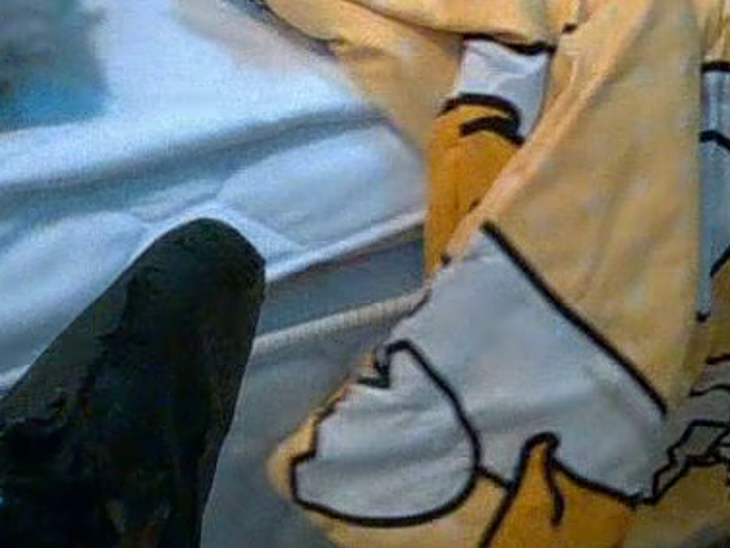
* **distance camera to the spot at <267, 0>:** 403mm
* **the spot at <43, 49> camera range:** 359mm
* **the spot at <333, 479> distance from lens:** 391mm
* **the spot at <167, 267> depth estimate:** 88mm
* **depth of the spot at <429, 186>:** 360mm
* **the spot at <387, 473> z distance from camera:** 376mm
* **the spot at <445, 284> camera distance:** 347mm
